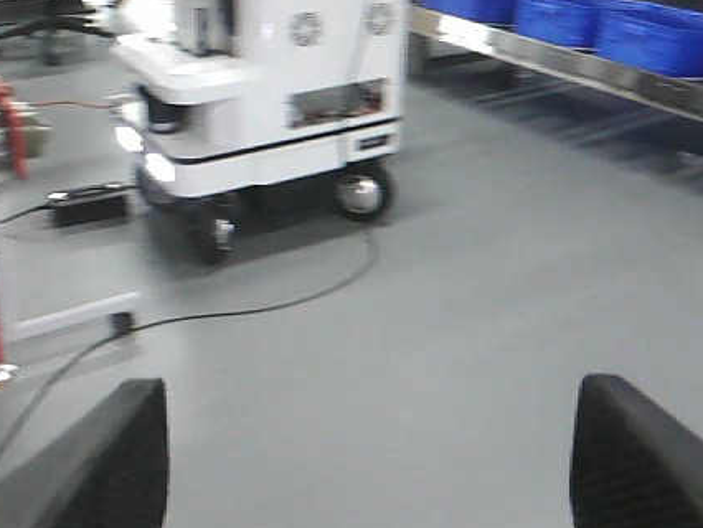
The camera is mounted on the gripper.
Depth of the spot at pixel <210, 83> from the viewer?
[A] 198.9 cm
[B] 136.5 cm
A

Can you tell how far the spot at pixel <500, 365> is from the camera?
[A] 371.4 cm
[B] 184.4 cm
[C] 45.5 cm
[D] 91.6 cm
B

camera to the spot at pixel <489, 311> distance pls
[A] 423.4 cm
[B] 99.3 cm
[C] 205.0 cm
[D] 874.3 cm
C

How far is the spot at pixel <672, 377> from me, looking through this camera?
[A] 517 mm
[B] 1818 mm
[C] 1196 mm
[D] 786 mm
B

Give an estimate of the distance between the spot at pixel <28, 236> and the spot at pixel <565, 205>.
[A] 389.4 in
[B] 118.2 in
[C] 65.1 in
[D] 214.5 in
C

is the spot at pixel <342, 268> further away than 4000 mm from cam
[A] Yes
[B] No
B

